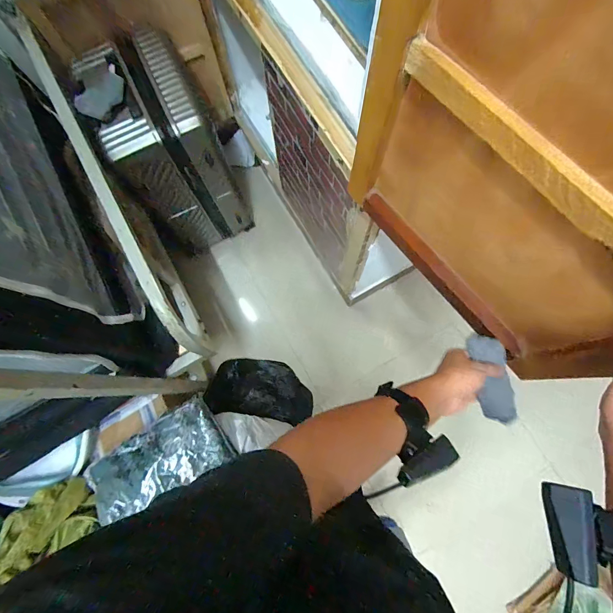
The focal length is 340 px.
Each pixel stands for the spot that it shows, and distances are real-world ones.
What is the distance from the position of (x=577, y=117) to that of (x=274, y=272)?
125.8cm

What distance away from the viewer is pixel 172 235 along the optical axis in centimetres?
114.5

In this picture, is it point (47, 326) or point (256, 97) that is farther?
point (256, 97)

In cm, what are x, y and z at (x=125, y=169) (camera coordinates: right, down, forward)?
(-46.6, -35.2, 86.8)

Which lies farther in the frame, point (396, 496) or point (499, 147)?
point (396, 496)

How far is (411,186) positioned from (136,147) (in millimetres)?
712

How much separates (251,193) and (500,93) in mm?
1347

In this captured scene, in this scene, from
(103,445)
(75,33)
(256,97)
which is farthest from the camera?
(256,97)

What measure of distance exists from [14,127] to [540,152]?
949 millimetres

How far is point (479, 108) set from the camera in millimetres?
298

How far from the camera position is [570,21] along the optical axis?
0.23 meters

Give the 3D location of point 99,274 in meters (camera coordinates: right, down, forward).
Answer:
(-0.457, -0.072, 0.743)

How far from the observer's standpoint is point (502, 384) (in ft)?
1.60

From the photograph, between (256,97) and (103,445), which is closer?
(103,445)

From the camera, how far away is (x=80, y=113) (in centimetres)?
81.3

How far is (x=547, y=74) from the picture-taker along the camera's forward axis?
10.09 inches

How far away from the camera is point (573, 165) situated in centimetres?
27.3

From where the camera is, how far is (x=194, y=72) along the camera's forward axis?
1078 mm

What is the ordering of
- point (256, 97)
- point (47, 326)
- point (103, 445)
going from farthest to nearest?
point (256, 97)
point (103, 445)
point (47, 326)

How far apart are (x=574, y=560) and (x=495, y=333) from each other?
0.29 m

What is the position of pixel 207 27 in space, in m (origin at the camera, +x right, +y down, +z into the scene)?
(-0.290, -0.818, 0.990)

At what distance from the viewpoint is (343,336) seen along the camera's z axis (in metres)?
1.37

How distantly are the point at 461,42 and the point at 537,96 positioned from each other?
0.258 feet
